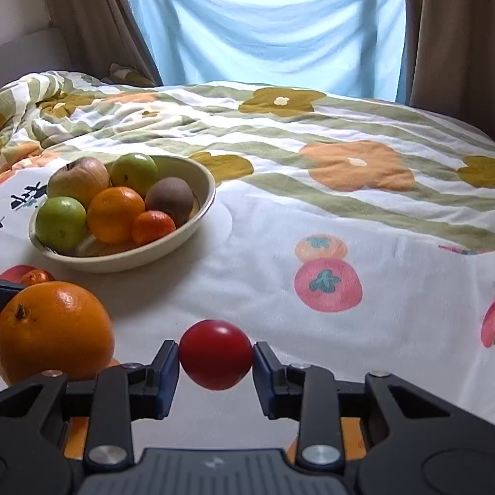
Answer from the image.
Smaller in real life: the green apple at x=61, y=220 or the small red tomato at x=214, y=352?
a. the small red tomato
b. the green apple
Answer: a
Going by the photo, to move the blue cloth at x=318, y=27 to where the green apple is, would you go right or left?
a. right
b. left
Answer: b
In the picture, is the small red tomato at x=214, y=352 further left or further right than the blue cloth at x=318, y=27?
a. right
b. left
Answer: b
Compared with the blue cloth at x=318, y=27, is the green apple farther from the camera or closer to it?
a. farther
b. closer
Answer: b
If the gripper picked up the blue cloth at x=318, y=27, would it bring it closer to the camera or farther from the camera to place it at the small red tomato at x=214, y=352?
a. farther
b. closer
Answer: b
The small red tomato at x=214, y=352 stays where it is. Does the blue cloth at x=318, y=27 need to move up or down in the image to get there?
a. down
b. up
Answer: a
